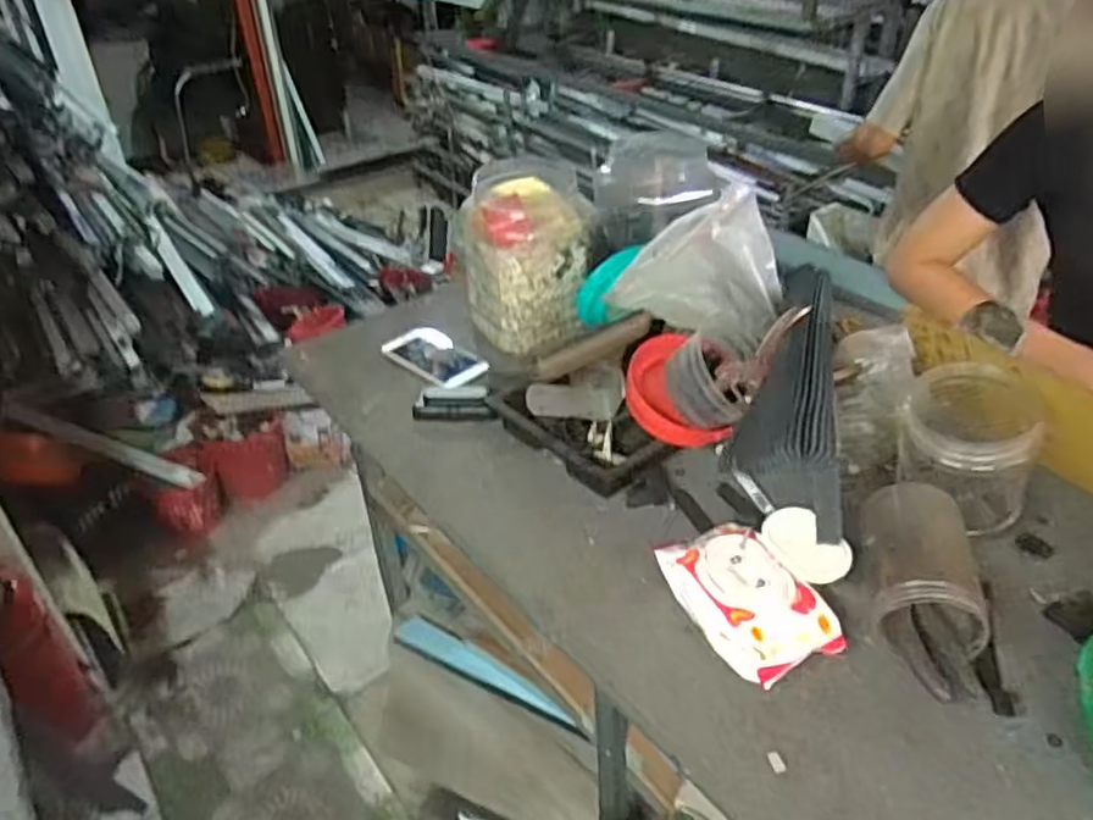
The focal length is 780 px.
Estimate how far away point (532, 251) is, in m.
1.007
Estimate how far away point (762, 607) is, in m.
0.691
